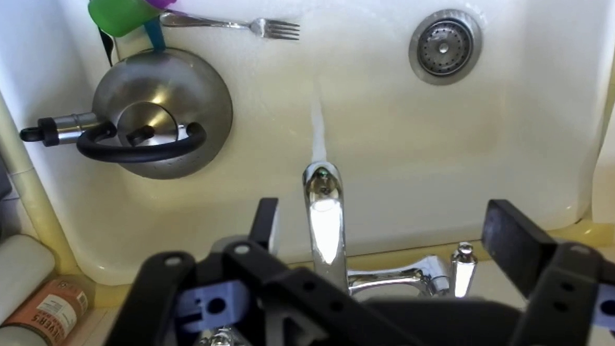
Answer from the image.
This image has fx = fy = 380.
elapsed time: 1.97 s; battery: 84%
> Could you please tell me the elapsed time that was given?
1.97 s
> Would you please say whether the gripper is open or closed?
Open
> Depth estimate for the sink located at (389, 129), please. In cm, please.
63.3
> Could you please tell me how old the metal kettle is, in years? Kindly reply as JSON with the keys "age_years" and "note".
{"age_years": null, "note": "The kettle's age can't be told from the photo."}
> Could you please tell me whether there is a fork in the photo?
Yes, there is.
